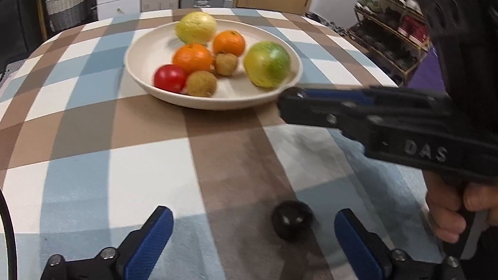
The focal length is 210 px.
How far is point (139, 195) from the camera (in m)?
0.141
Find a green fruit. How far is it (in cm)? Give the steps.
Position in the image: (267, 60)
Endpoints: (243, 60), (290, 68)
Span in pixels = √((290 - 243)² + (68 - 60)²) = 48 px
Actual span ≈ 5.0 cm
Distance from the camera = focal length · actual span / span in pixels = 210 · 5.0 / 48 = 21.9 cm
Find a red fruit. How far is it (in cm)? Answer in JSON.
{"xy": [170, 77], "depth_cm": 18.3}
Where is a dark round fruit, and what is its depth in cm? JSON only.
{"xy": [292, 217], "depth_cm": 13.6}
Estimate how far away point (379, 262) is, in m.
0.062
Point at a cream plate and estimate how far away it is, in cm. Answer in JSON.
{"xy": [155, 49], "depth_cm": 25.0}
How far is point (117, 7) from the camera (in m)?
1.121
